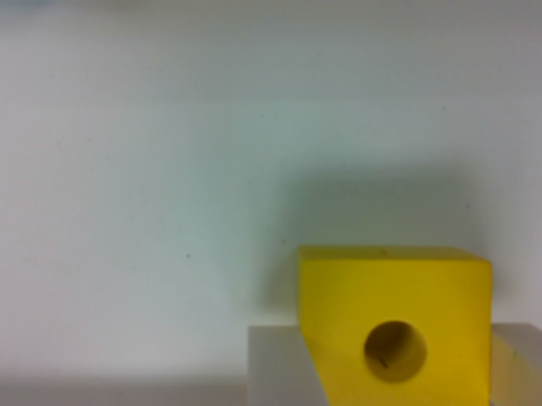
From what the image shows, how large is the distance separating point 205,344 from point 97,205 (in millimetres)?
57

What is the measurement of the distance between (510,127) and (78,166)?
14.0cm

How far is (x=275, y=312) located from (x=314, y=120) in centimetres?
6.4

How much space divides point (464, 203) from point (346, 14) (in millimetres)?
72

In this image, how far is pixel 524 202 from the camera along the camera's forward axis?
17.2 cm

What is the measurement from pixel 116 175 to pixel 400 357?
10.3 centimetres

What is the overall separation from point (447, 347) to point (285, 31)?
0.349 feet

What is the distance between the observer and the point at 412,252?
15.5cm

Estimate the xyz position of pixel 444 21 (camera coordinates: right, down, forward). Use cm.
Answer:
(5.5, -5.8, 16.8)

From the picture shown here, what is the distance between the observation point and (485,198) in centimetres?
17.1

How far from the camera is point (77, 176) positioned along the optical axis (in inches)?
6.51

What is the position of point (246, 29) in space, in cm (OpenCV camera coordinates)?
(-0.8, -5.5, 16.6)

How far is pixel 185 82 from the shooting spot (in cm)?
16.6

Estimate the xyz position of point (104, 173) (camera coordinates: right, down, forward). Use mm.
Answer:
(-53, -9, 166)

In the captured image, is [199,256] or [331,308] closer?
[331,308]

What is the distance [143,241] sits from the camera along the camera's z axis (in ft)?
0.548

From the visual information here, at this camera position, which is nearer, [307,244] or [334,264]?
[334,264]

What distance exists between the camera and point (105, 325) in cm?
16.7

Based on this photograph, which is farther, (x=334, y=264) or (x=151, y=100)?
(x=151, y=100)

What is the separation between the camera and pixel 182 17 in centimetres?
16.5

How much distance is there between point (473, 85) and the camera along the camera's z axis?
17.0 cm
